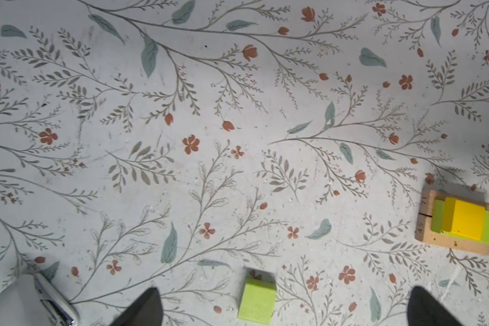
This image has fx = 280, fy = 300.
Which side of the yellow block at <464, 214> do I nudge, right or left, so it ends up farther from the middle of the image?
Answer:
left
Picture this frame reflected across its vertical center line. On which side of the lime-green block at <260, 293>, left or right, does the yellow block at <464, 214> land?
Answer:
left
